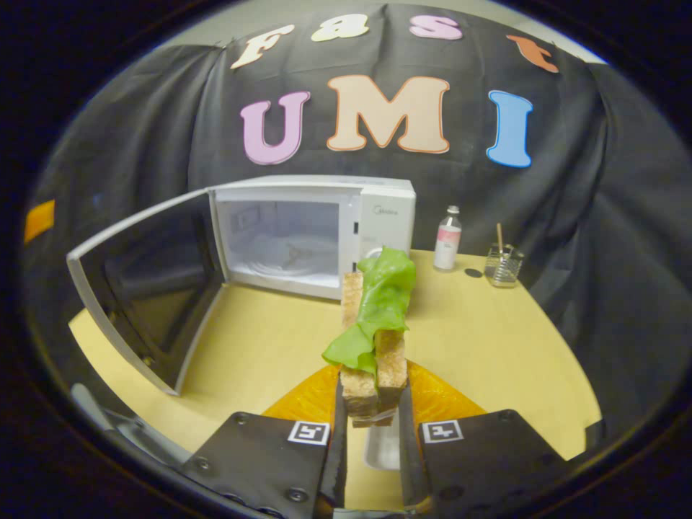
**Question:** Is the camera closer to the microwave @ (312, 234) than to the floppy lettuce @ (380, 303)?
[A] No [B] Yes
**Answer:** A

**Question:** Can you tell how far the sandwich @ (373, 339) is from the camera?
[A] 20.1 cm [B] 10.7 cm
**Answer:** B

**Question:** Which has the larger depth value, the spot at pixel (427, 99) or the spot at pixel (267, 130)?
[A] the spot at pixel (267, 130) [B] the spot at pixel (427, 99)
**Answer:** A

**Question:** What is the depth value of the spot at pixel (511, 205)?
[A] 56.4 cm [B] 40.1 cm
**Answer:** A

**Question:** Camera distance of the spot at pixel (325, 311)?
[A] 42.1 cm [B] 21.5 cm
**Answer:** A

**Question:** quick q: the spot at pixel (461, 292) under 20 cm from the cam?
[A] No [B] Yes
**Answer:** A

